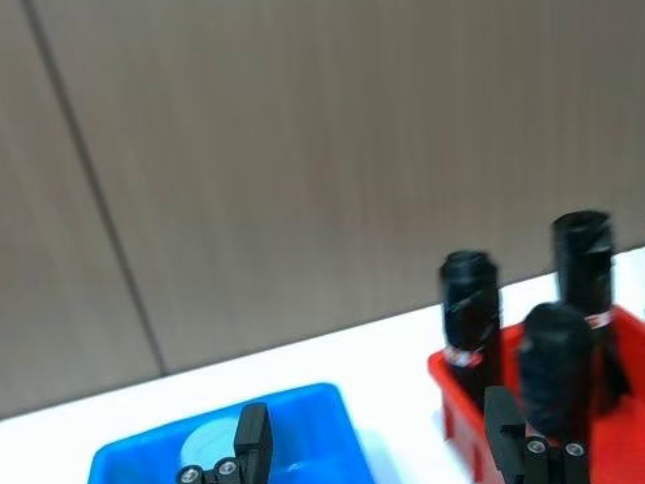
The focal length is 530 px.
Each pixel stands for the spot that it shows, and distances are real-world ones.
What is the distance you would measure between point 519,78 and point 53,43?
42.5 cm

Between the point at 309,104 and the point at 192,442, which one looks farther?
the point at 309,104

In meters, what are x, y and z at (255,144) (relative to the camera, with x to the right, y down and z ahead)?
(-0.061, -0.090, 0.495)

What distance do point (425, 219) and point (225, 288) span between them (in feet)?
0.728

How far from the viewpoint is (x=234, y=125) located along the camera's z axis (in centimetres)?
48.5

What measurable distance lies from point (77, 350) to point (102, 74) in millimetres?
267

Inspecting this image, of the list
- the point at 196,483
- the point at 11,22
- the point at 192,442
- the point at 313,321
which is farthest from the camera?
the point at 313,321

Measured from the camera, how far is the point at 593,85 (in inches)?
21.54

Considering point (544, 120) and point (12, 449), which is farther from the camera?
point (544, 120)

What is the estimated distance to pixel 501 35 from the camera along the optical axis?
1.656 feet

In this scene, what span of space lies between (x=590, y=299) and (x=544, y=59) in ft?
0.896

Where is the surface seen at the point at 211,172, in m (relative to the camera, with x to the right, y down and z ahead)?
(-0.102, -0.064, 0.496)

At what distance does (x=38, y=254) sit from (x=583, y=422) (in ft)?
1.507

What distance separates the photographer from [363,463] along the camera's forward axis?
33.2cm

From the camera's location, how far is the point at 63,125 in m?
0.455

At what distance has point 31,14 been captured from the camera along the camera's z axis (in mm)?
419

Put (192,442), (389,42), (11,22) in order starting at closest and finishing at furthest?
(192,442) < (11,22) < (389,42)

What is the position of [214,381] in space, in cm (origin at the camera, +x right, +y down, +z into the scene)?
(-11.0, 14.2, 54.9)

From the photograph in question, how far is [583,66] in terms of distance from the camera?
536 mm

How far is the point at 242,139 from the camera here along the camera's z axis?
0.491 m

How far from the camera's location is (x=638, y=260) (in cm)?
62.0

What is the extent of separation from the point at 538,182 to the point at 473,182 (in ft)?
0.266
